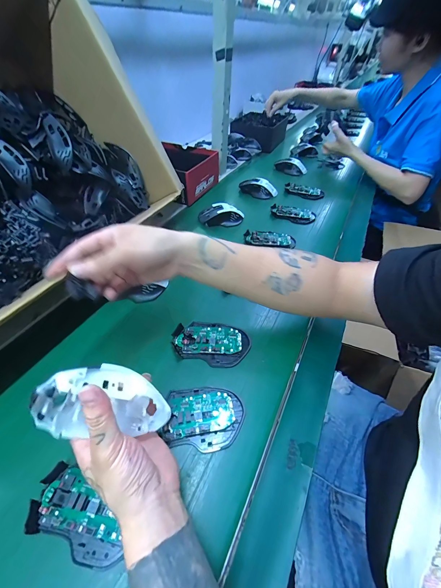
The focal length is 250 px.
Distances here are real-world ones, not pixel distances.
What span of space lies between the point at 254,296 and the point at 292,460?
20.0 centimetres

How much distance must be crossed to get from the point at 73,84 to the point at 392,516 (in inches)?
33.03

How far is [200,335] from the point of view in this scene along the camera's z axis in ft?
1.29

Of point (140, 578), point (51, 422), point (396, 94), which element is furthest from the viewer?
point (396, 94)

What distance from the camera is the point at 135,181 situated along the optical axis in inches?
19.93

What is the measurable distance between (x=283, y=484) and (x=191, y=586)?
13.3 centimetres

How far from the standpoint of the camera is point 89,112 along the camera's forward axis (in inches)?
18.45

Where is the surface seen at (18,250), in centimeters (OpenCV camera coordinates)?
(-29.5, -6.3, 36.8)

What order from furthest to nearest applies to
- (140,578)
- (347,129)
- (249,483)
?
(347,129)
(249,483)
(140,578)

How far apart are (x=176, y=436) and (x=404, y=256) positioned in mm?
323

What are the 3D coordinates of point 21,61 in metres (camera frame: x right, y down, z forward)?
(-0.340, -0.396, 0.430)

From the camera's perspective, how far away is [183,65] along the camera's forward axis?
0.83 metres

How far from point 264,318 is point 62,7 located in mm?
573

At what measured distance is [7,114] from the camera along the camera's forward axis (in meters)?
0.40

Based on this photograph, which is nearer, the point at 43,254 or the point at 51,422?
the point at 51,422

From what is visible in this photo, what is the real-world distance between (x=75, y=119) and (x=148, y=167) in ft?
0.57

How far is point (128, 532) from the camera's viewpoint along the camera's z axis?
192mm

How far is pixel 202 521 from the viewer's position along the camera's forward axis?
25.3cm

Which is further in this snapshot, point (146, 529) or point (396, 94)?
point (396, 94)

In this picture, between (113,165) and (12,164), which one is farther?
(113,165)

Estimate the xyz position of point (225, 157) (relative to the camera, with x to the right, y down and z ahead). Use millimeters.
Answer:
(17, -447, 825)

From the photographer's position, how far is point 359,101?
3.096ft

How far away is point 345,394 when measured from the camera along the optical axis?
467mm
